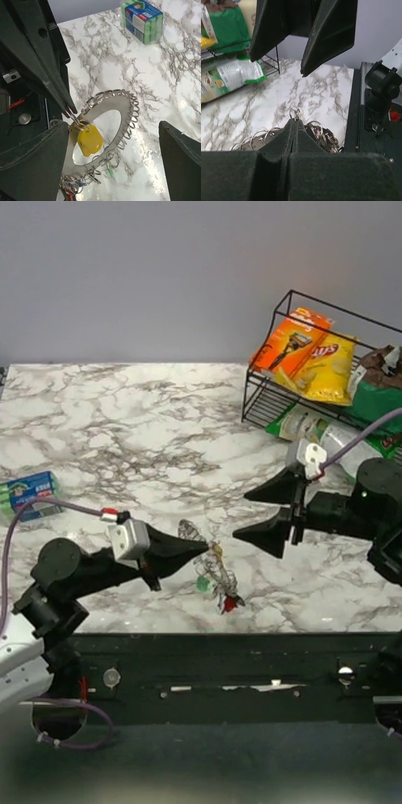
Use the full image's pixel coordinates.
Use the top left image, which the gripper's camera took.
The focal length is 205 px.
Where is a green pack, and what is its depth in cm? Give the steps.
Pixel: (143, 14)
Edges: (121, 5), (162, 34)
Size in the image = sqrt((162 - 121)**2 + (34 - 5)**2) = 50 px
Real size ~ 14.2 cm
Depth = focal length * real size / size in the image = 205 * 14.2 / 50 = 58.2 cm
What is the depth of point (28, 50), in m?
0.185
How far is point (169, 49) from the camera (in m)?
0.567
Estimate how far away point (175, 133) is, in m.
0.114
